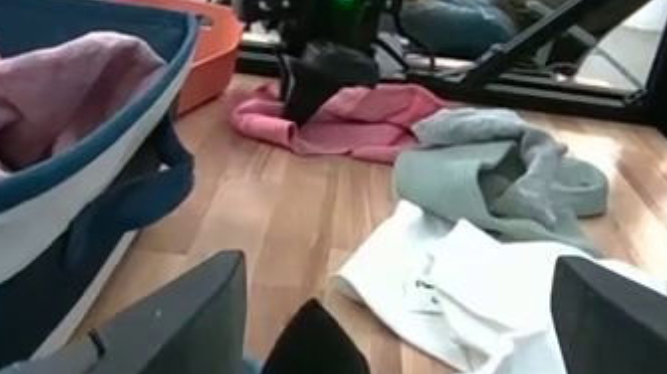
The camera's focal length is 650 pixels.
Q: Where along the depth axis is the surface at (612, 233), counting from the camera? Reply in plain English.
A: 0.503m, roughly.
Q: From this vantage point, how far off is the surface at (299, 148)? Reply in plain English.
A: Looks like 0.578m.
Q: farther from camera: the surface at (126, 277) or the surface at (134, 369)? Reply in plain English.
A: the surface at (126, 277)
